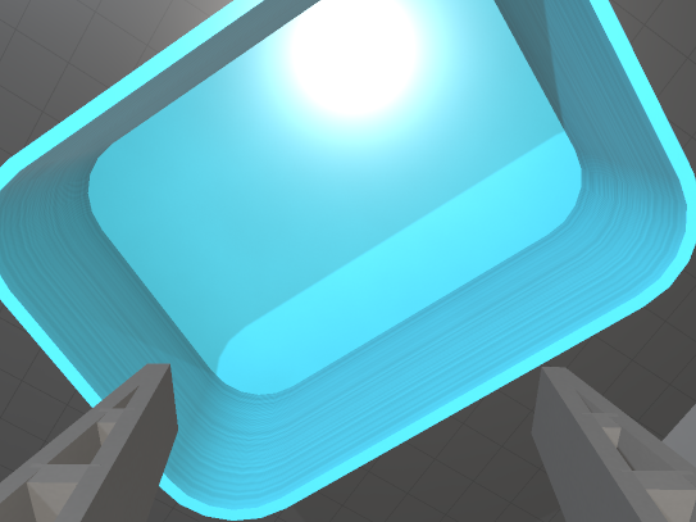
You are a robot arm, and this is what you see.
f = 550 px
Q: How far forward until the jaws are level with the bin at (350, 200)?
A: It's 15 cm.
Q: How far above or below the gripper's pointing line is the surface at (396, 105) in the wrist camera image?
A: Target offset 3 cm up.
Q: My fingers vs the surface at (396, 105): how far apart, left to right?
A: 2 cm to the right or so.
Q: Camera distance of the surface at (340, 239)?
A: Somewhere near 26 cm.
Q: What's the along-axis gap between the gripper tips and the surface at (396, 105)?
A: Looks like 16 cm.
